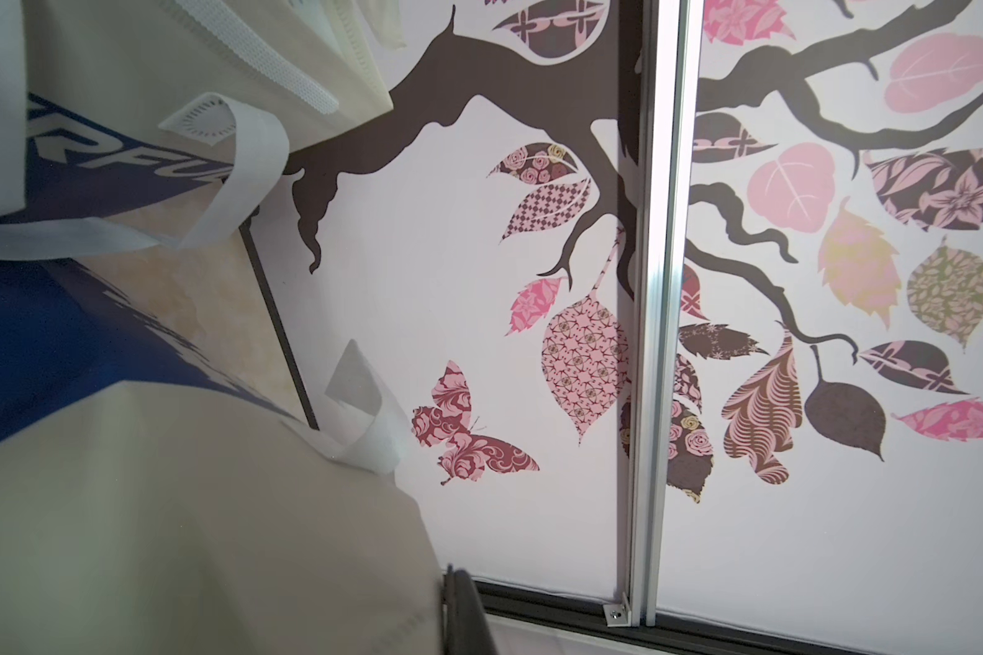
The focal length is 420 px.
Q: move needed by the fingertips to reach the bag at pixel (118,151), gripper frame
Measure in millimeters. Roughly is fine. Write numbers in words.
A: Left: one hundred thirty-two millimetres, up: eighty-two millimetres, forward: one hundred twenty-two millimetres
